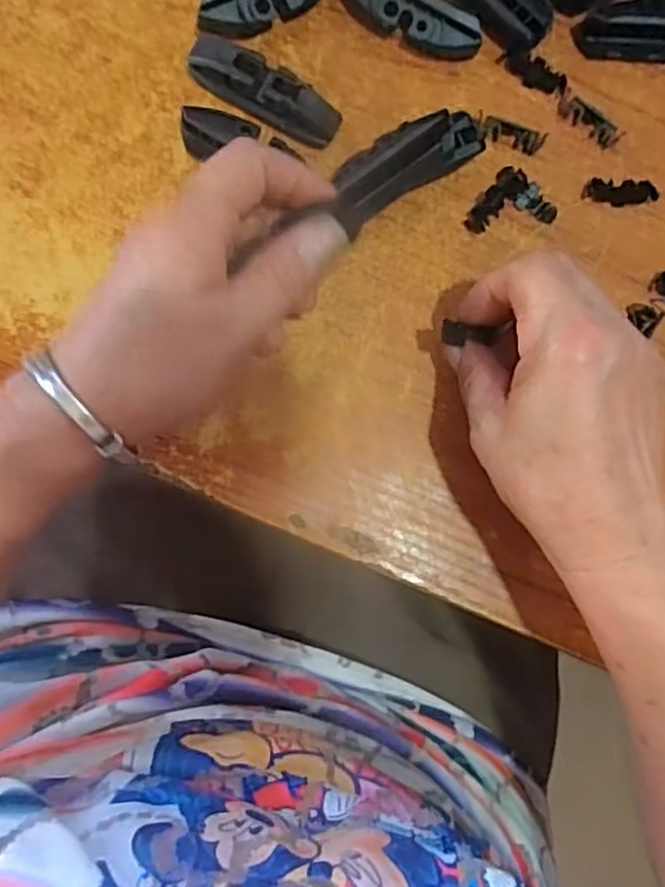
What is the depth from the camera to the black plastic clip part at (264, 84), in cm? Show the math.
Edges: (190, 48), (337, 132)
Real size across the line of sight ≈ 7.8 cm
Size in pixels = sqrt((337 - 190)^2 + (132 - 48)^2) = 169 px
Focal length ≈ 700 px
Depth = focal length * real size / size in pixels = 700 * 7.8 / 169 = 32.3 cm
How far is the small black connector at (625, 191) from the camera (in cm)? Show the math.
Edges: (581, 192), (659, 195)
Real size across the line of sight ≈ 3.9 cm
Size in pixels = sqrt((659 - 581)^2 + (195 - 192)^2) = 78 px
Depth = focal length * real size / size in pixels = 700 * 3.9 / 78 = 35.0 cm
